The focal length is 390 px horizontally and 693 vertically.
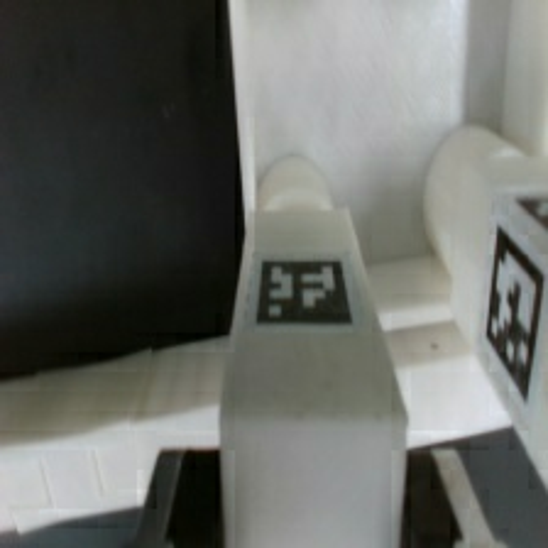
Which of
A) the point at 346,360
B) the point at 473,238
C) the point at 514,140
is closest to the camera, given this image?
the point at 346,360

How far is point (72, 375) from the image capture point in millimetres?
162

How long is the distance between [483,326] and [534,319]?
24 mm

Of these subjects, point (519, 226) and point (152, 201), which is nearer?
point (519, 226)

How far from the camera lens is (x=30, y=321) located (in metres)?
0.16

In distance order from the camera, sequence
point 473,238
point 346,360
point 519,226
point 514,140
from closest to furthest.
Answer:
point 346,360 → point 519,226 → point 473,238 → point 514,140

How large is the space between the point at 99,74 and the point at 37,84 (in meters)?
0.02

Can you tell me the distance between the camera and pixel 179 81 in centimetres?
14.5

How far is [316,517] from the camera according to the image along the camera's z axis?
68 millimetres

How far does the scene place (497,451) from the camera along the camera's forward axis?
7.33 inches

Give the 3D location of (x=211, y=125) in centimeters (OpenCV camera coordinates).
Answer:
(-2.6, -3.1, 14.8)

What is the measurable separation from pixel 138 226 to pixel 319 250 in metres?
0.09

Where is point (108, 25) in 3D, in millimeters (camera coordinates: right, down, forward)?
(-61, -49, 140)

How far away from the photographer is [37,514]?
145mm

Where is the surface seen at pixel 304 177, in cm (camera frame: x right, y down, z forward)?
(1.0, -2.0, 14.6)

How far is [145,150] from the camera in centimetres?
15.0

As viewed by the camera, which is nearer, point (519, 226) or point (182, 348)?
point (519, 226)

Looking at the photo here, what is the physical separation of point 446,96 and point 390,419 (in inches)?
4.20

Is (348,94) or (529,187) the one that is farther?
(348,94)

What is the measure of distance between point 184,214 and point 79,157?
41 mm

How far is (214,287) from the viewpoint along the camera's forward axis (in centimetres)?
16.3

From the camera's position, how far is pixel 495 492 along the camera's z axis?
0.19 m

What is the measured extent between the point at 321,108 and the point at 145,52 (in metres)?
0.07
